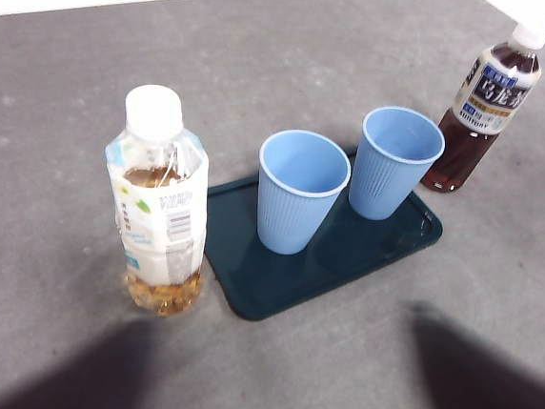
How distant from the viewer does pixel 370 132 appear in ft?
1.495

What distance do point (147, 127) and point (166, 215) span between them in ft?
0.199

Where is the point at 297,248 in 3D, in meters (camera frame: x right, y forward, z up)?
(0.026, 0.439, -0.045)

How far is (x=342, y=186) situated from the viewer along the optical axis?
371 mm

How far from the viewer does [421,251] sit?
480 mm

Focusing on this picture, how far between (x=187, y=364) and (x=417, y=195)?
0.330m

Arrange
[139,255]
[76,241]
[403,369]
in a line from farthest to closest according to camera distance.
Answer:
[76,241], [403,369], [139,255]

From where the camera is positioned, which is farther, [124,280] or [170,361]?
[124,280]

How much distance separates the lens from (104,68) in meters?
0.596

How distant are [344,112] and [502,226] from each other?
256mm

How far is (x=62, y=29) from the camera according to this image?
636mm

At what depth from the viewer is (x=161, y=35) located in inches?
26.22

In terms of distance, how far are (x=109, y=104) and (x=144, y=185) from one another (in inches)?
12.92

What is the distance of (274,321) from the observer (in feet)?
1.315

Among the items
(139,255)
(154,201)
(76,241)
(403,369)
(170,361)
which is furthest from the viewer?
(76,241)

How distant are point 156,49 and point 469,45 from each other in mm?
565

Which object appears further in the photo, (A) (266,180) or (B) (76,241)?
(B) (76,241)

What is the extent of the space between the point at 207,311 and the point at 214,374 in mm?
57

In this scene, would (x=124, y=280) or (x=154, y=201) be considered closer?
(x=154, y=201)

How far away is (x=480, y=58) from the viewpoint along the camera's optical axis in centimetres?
43.2

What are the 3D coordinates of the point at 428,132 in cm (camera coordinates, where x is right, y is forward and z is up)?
(16.1, 44.5, 7.4)

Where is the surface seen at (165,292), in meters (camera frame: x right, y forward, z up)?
(-0.089, 0.361, -0.073)

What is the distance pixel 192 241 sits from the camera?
0.313 metres
